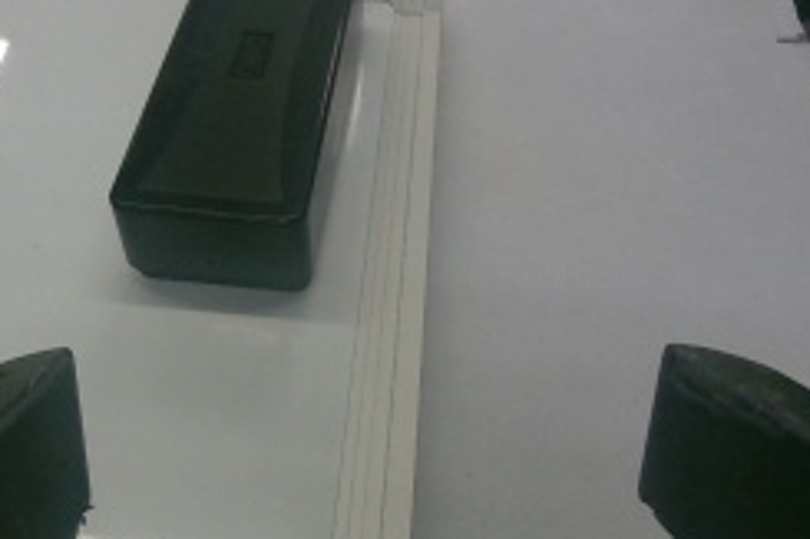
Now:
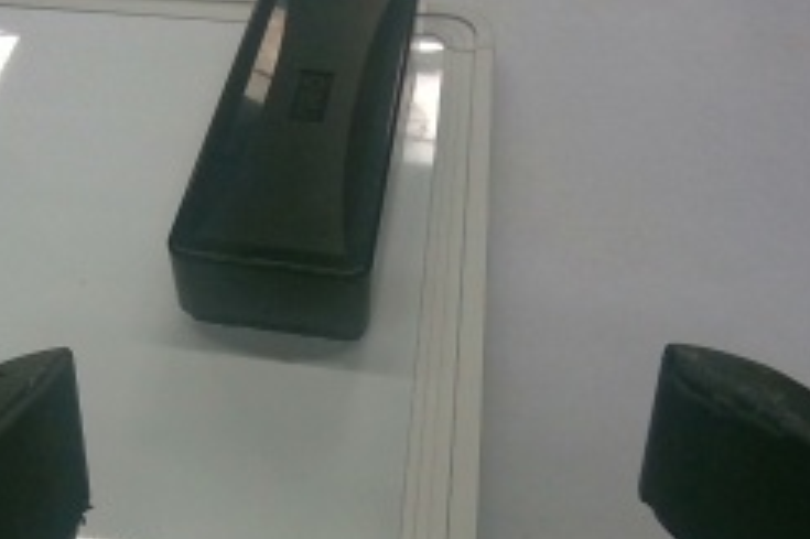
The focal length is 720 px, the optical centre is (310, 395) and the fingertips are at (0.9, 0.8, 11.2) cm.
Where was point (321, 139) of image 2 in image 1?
[260, 95]
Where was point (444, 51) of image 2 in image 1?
[392, 14]
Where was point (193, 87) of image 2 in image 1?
[141, 65]
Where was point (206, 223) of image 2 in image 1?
[148, 175]
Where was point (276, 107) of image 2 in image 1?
[216, 66]
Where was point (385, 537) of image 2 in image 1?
[324, 485]
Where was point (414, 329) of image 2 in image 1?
[358, 283]
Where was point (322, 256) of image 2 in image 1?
[261, 204]
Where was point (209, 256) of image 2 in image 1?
[150, 207]
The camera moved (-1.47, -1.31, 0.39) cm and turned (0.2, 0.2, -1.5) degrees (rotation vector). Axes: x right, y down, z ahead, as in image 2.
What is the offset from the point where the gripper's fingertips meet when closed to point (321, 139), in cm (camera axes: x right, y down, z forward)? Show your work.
Same point in image 1: (260, 95)
Lens distortion: small
With the camera's turn undone = (260, 95) rotated by (-0.2, -0.2, 1.5) degrees = (265, 97)
Shift in x = 265 − 321 = -56 px
Pixels from centre = 265 − 310 = -45 px
Depth = (focal length × move right − pixels from centre × move ahead) ÷ shift = (720 × (-1.47) − (-45) × 0.39) ÷ (-56) = (-1058.4 − (-17.55)) ÷ (-56) = -1040.85 ÷ (-56) = 18.6 cm
Right of the camera = (x − centre x) × depth ÷ focal length = (321 − 310) × 18.6 ÷ 720 = 0.3 cm
Down from the camera = (y − centre y) × depth ÷ focal length = (139 − 395) × 18.6 ÷ 720 = -6.6 cm
From the fingertips = (right, down, depth) − fingertips = (0.3, -6.6, 18.6) − (0.9, 0.8, 11.2) = (-0.6, -7.4, 7.4) cm
If I closed now, would that point be between the fingertips? no
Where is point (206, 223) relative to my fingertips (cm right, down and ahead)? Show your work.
Same point in image 1: (148, 175)
Lens distortion: small
With the camera's turn undone = (148, 175) rotated by (-0.2, -0.2, 1.5) degrees = (151, 173)
Shift in x = 151 − 206 = -55 px
Pixels from centre = 151 − 310 = -159 px
Depth = (focal length × move right − pixels from centre × move ahead) ÷ shift = (720 × (-1.47) − (-159) × 0.39) ÷ (-55) = (-1058.4 − (-62.01)) ÷ (-55) = -996.39 ÷ (-55) = 18.1 cm
Right of the camera = (x − centre x) × depth ÷ focal length = (206 − 310) × 18.1 ÷ 720 = -2.6 cm
Down from the camera = (y − centre y) × depth ÷ focal length = (223 − 395) × 18.1 ÷ 720 = -4.3 cm
From the fingertips = (right, down, depth) − fingertips = (-2.6, -4.3, 18.1) − (0.9, 0.8, 11.2) = (-3.5, -5.1, 6.9) cm
If I closed now, would that point be between the fingertips? no
